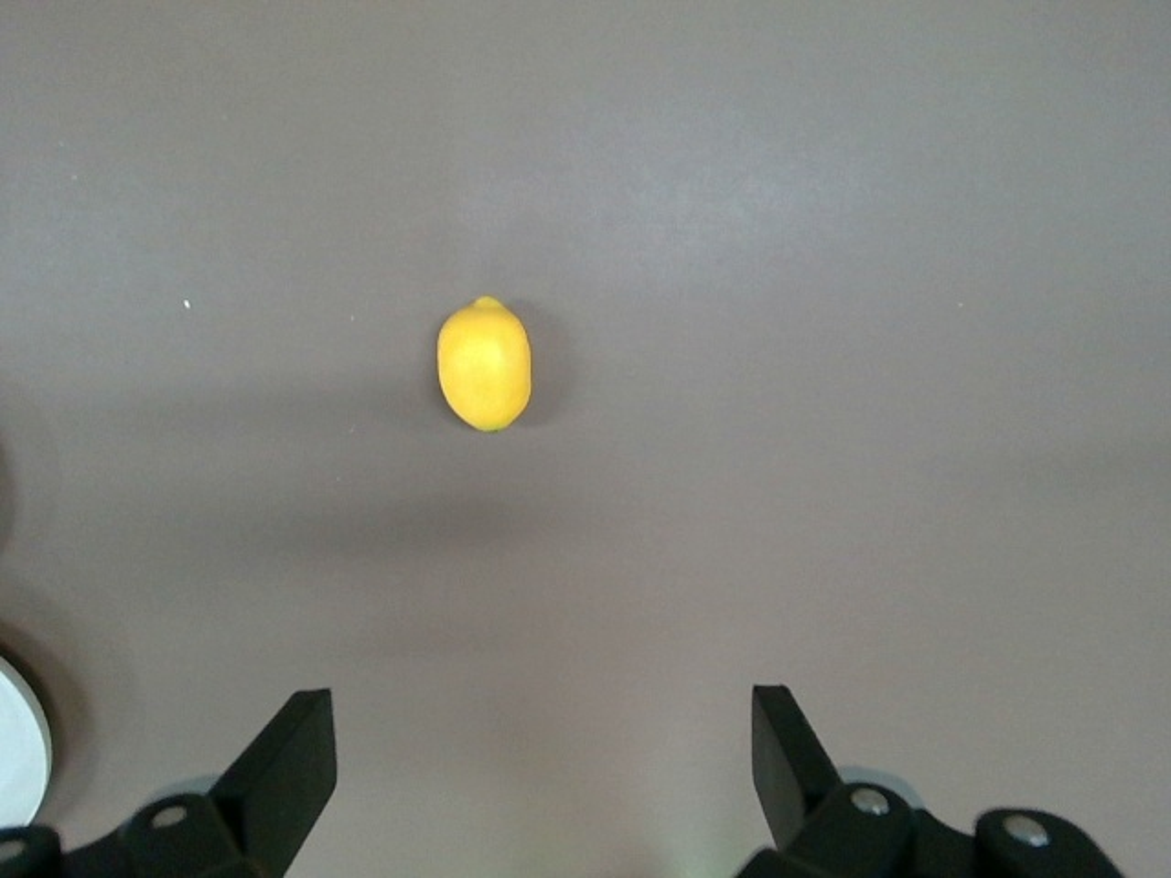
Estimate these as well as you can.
the lemon located at (485, 357) width (m) = 0.06
physical length of the lemon located at (485, 357) (m) = 0.09
